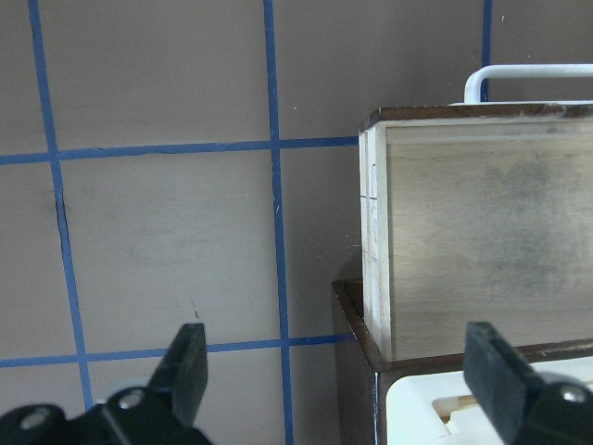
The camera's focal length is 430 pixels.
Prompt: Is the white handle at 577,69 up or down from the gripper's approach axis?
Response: Up

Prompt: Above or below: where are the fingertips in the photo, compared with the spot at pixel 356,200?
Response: Below

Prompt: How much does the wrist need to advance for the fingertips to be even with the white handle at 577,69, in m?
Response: 0.224 m

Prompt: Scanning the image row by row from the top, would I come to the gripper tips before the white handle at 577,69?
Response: No

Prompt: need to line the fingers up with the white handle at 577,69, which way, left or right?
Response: Right

